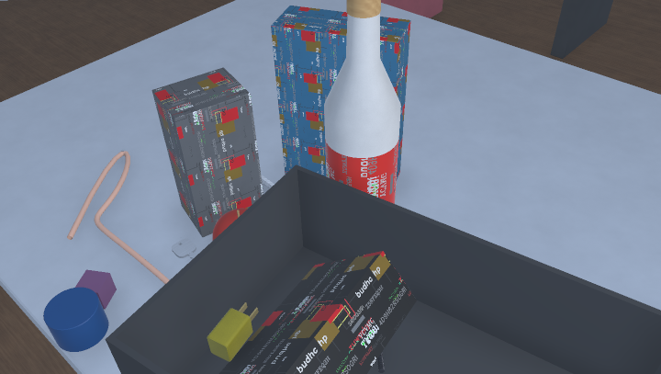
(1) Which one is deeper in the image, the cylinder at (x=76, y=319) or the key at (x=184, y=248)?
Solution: I think the key.
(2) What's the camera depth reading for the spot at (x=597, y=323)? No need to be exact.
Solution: The spot at (x=597, y=323) sits about 51 cm away.
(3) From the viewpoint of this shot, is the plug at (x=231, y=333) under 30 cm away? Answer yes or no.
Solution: No.
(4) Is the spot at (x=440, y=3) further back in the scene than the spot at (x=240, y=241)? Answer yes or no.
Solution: Yes.
